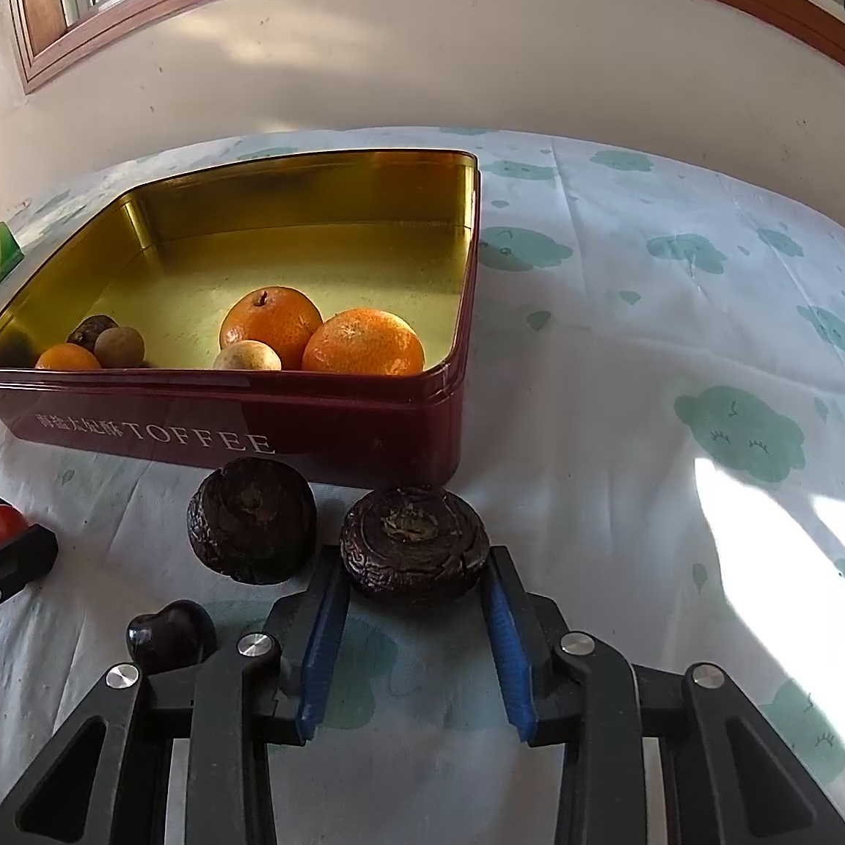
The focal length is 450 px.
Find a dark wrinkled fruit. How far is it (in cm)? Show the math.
Location: (414, 549)
Edge pixels: (342, 551), (488, 537)
Apparent size = √((488 − 342)² + (551 − 537)²) = 147 px
Real size ≈ 3.7 cm
Depth = focal length × real size / apparent size = 450 × 3.7 / 147 = 11.3 cm
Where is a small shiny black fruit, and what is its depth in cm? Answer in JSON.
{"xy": [171, 637], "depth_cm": 9.9}
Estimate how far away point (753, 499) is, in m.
0.13
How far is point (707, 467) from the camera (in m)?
0.14
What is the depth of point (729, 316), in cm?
19.3
